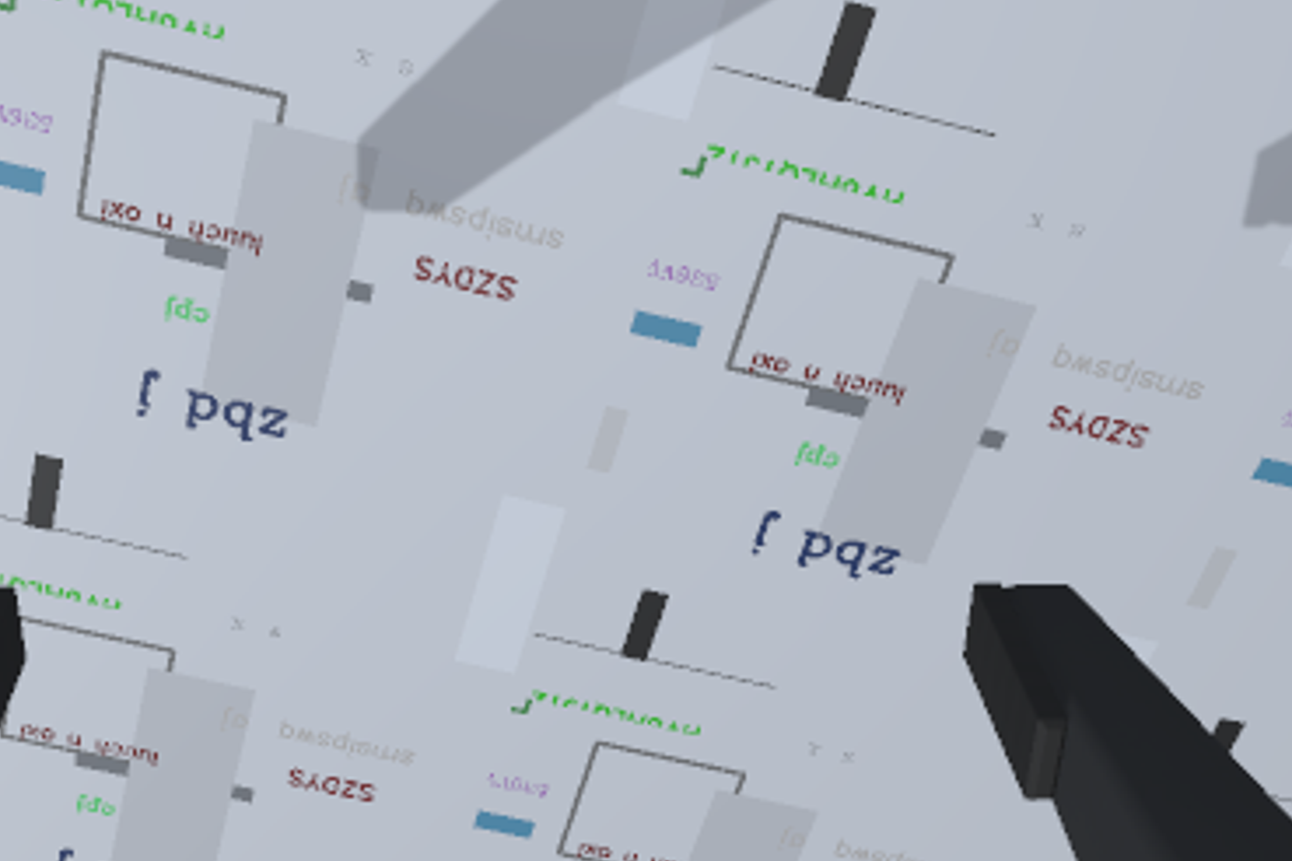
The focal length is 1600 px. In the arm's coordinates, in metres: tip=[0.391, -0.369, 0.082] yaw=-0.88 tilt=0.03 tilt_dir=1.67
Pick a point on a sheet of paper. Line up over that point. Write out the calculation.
Sheet of paper: at (617, 274)
Spot straight below the gripper: (499, 404)
Offset right in the image: about 0.011 m
Offset up in the image: about 0.014 m
Image right, in the arm's axes = (cos(yaw), sin(yaw)) = (cos(-0.88), sin(-0.88)) = (0.637, -0.771)
Image up, in the arm's axes = (-sin(yaw), cos(yaw)) = (0.771, 0.637)
Move = offset right * image right + offset up * image up = 0.011 * (0.637, -0.771) + 0.014 * (0.771, 0.637) = (0.018, 0.000) m
Goal = tip + move = (0.391, -0.369) + (0.018, 0.000) = (0.409, -0.369) m
Distance to move = sqrt(0.018^2 + 0.000^2) = 0.018 m
Already lined up (within 0.02 m)? 0.018 < 0.02, so yes
